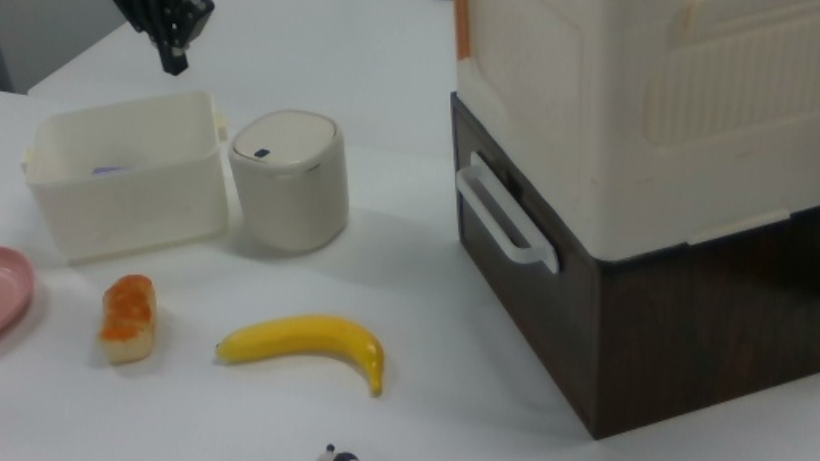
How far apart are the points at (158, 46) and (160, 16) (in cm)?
4.9
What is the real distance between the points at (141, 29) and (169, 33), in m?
0.042
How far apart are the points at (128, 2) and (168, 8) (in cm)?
6.3
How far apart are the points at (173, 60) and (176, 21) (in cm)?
4.5
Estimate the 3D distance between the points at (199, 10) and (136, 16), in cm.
9.6
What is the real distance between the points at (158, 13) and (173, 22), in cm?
2.1
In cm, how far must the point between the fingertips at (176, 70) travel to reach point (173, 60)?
2.4
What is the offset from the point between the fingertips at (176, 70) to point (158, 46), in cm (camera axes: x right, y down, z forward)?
-1.4, -2.1, -2.5
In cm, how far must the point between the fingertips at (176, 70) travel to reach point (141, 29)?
5.6
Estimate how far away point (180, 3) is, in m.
0.927
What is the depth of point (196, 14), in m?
0.903
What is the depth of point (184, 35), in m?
0.931
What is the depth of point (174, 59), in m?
0.974
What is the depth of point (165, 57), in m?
0.981
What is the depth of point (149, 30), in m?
0.963
